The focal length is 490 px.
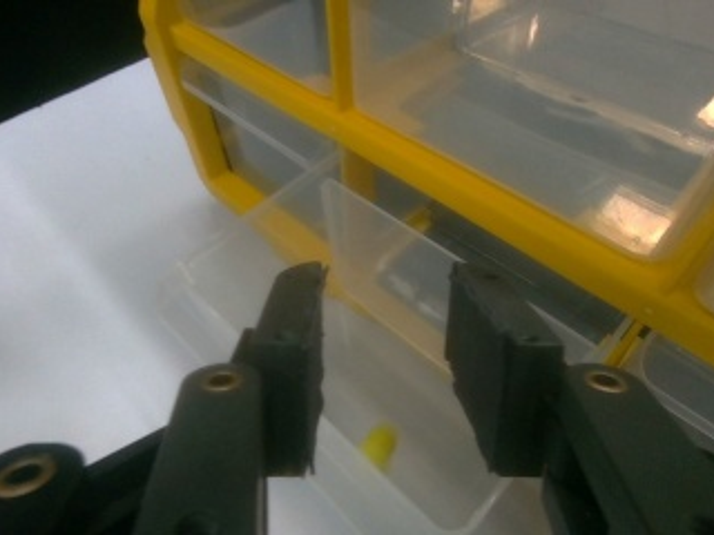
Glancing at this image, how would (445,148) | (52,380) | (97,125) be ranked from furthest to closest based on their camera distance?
(97,125) > (52,380) > (445,148)

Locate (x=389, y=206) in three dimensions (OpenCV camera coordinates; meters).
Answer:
(0.013, -0.025, 0.201)

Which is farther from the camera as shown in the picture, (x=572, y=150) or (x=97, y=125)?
(x=97, y=125)

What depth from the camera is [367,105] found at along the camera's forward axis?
177 millimetres

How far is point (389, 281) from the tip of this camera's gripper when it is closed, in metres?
0.09

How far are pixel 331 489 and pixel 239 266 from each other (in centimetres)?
8.7

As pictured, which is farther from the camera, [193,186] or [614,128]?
[193,186]

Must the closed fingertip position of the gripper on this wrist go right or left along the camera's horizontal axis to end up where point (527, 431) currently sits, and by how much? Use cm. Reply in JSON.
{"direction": "right", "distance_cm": 2.3}

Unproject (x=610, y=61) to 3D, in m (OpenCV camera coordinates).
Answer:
(0.060, -0.049, 0.115)

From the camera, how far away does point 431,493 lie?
0.685 ft

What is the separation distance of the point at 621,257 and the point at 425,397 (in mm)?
127

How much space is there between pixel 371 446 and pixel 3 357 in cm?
20.7

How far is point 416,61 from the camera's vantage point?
154mm

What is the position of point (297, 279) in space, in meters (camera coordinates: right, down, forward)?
(-0.012, 0.003, 0.100)

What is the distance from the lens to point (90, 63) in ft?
1.43

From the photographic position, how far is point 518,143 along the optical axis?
0.469 ft

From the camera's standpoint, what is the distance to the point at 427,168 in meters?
0.17

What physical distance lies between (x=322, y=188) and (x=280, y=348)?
0.13m

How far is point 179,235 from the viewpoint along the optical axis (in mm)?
312

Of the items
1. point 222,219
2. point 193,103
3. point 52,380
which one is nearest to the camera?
point 52,380

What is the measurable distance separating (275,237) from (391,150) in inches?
2.17

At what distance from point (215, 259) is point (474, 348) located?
0.11 meters

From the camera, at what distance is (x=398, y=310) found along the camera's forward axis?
0.702 feet

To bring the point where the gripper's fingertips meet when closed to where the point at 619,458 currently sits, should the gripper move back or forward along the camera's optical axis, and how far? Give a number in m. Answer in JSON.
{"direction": "back", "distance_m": 0.054}

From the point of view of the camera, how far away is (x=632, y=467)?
5.7 centimetres

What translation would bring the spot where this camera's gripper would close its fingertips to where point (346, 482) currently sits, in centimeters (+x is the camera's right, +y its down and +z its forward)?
(-0.8, 4.5, 0.4)

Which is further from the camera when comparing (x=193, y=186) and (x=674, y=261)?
(x=193, y=186)
